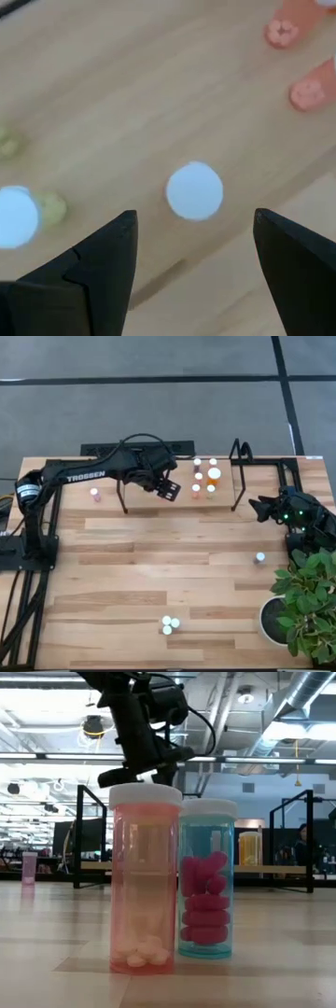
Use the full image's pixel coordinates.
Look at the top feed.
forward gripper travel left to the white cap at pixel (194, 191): 3 cm
